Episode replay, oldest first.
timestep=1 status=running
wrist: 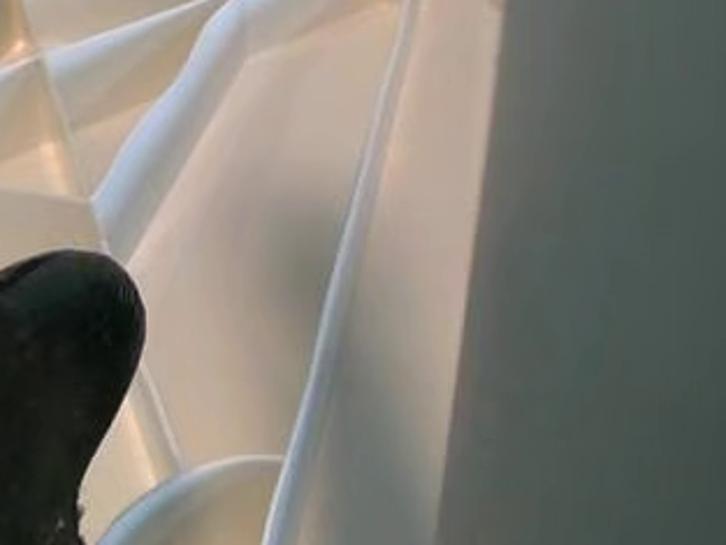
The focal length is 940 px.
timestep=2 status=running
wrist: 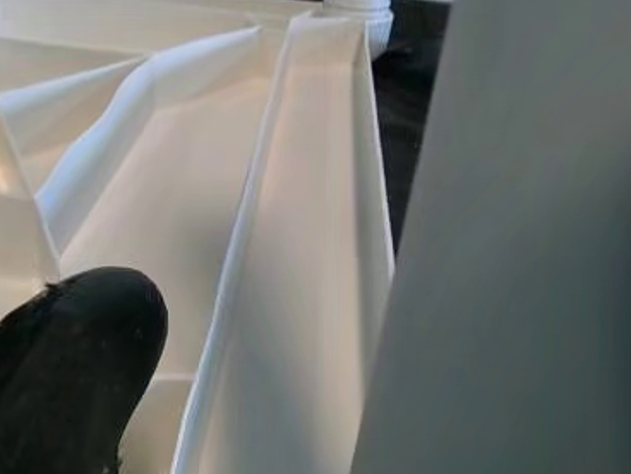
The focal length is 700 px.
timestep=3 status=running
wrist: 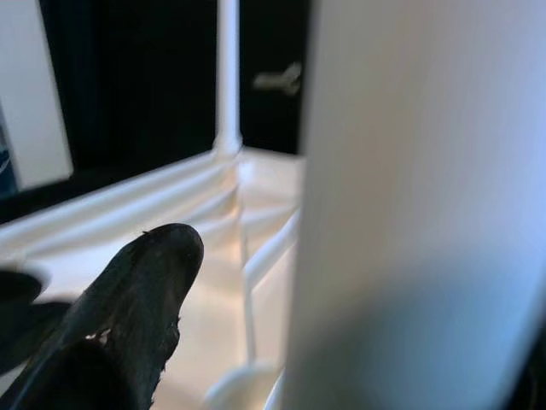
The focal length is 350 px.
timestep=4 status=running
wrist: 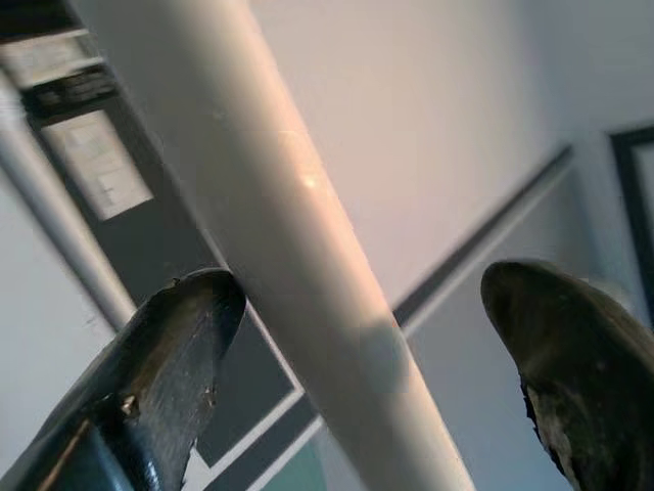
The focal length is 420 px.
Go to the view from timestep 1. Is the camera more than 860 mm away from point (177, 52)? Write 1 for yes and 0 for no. 0
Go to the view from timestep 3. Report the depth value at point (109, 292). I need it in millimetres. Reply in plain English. The camera sees point (109, 292) at a depth of 63 mm.
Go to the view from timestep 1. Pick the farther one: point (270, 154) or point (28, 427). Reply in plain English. Between point (270, 154) and point (28, 427), the more distant from the lens is point (270, 154).
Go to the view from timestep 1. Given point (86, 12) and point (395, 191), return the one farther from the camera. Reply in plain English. Between point (86, 12) and point (395, 191), the object deeper in the scene is point (86, 12).
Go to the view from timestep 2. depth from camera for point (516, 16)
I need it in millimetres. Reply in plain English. The distance from the camera to point (516, 16) is 49 mm.
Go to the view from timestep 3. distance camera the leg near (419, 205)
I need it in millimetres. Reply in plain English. The distance between the lens and the leg near (419, 205) is 49 mm.
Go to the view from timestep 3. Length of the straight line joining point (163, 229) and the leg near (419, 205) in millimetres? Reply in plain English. A string stretched from point (163, 229) to the leg near (419, 205) would measure 65 mm.
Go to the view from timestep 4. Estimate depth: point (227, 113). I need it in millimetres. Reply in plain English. The picture puts point (227, 113) at a depth of 71 mm.
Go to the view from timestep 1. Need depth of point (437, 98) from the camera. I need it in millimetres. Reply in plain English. In camera coordinates, point (437, 98) has a depth of 337 mm.
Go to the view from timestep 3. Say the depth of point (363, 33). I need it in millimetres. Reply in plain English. The z-distance from the camera to point (363, 33) is 47 mm.
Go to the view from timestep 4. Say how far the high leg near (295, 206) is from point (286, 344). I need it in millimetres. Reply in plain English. The segment joining the high leg near (295, 206) and point (286, 344) has a length of 32 mm.
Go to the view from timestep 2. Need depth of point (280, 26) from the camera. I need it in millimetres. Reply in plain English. The distance between the lens and point (280, 26) is 452 mm.
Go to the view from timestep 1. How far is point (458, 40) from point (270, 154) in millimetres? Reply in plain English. From point (458, 40) to point (270, 154) it is 107 mm.
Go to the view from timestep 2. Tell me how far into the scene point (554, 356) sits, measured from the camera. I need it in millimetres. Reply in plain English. The estimated depth of point (554, 356) from the camera is 54 mm.
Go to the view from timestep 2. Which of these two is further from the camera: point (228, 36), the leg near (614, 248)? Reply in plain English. Between point (228, 36) and the leg near (614, 248), the one lying at greater depth is point (228, 36).
